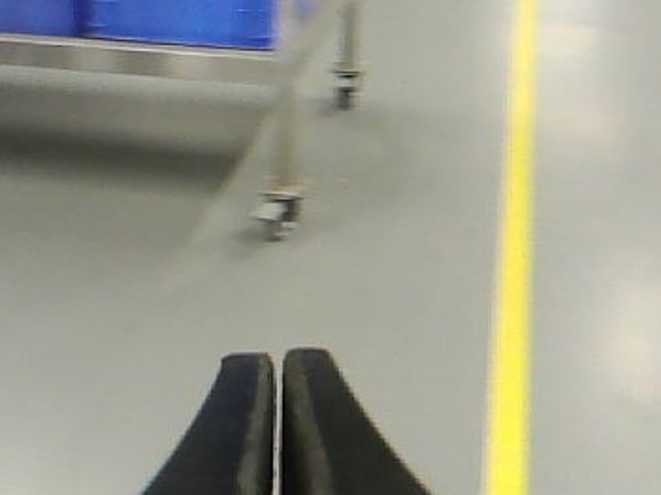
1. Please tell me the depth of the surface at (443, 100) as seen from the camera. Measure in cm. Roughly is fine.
263
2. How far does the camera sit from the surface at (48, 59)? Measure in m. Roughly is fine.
1.91
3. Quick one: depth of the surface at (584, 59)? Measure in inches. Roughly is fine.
115
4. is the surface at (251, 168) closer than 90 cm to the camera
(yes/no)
No.
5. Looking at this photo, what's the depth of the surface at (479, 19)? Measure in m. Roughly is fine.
3.25
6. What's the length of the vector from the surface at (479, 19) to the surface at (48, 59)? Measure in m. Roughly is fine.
1.78
